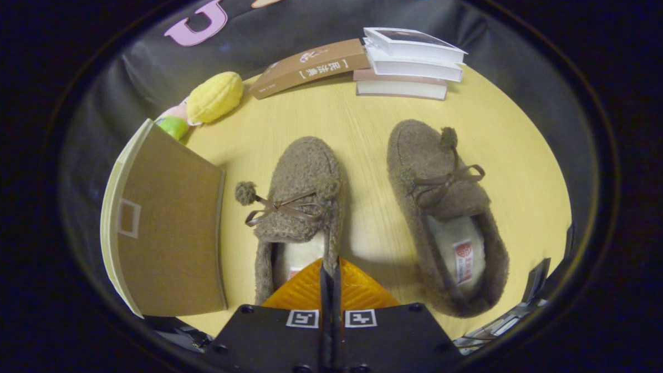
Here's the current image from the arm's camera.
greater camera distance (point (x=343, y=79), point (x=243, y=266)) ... point (x=343, y=79)
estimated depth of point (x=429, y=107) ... 0.26 m
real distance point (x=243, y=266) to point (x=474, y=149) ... 0.39 m
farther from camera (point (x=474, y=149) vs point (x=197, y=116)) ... point (x=197, y=116)
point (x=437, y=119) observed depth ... 0.24 m
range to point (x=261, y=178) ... 0.26 m
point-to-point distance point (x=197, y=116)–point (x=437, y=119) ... 0.52 m
